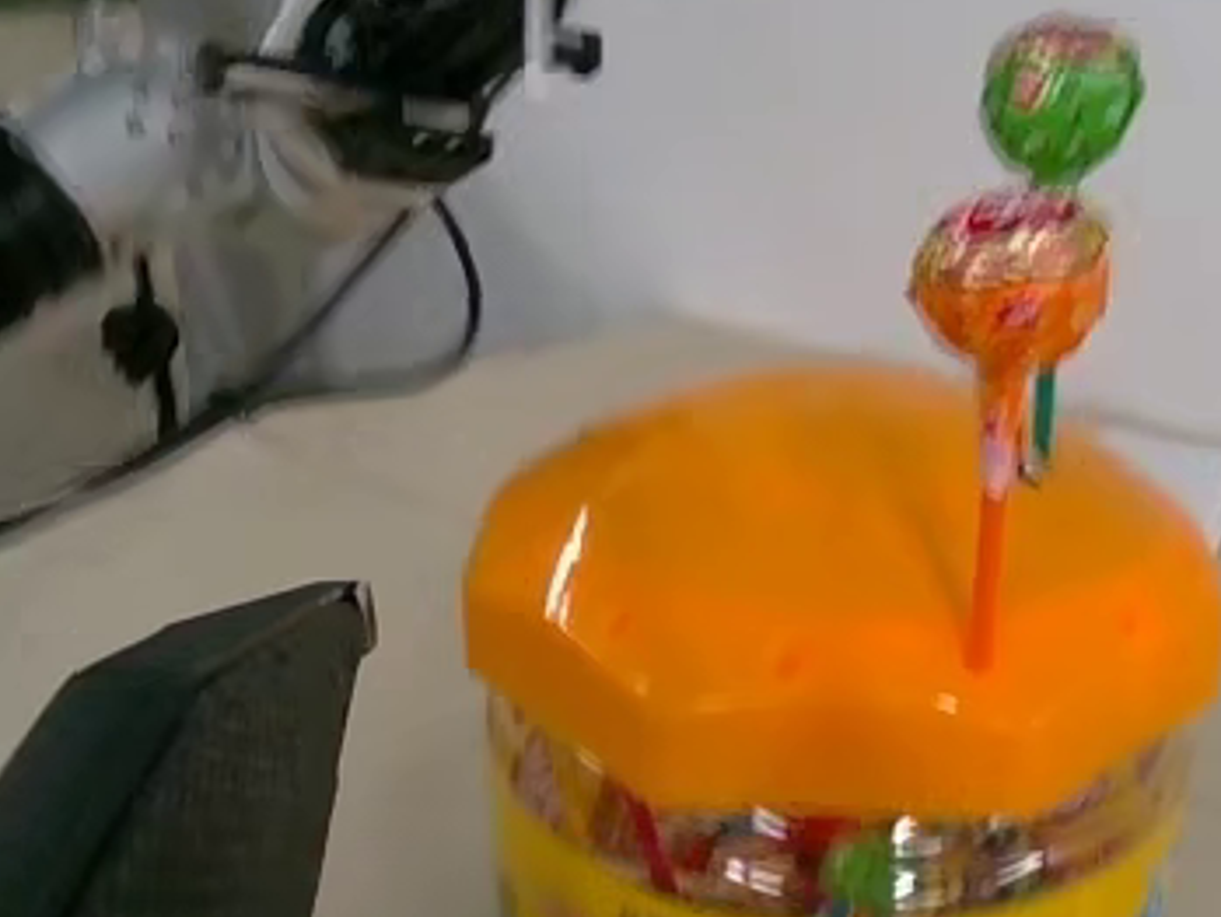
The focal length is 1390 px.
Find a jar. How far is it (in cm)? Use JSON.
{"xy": [830, 880], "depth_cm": 18.2}
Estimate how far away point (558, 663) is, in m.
0.19
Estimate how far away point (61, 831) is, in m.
0.06
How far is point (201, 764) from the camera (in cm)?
7.2
